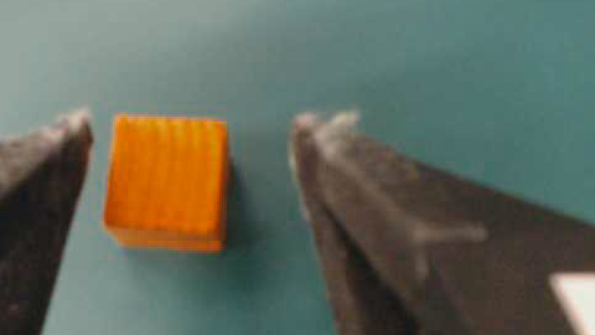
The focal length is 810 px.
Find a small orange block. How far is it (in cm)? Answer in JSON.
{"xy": [170, 161], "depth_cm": 14.1}
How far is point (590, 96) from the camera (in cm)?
17.4
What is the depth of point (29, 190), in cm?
11.8
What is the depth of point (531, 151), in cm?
17.0
